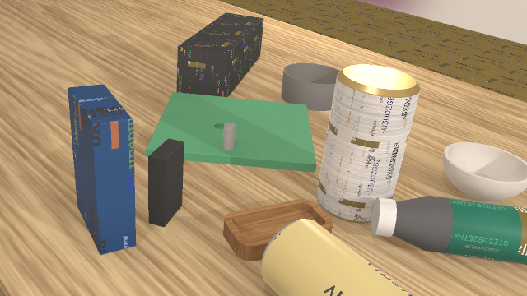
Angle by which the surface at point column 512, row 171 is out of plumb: 25°
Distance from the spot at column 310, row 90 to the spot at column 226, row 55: 0.11 meters
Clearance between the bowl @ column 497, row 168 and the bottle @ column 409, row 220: 0.04 meters
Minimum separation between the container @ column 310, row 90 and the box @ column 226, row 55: 0.06 meters
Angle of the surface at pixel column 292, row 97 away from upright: 2°
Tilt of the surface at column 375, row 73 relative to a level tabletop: 0°
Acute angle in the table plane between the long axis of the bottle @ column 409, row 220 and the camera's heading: 88°
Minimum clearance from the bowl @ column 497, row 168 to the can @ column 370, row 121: 0.07 meters
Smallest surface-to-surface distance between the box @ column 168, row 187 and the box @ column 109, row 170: 0.02 meters
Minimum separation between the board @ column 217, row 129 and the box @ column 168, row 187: 0.08 meters
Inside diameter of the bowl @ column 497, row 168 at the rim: 0.08 meters
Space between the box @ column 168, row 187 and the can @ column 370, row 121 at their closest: 0.12 meters
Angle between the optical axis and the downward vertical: 63°
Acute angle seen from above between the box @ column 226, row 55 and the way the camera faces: 9°
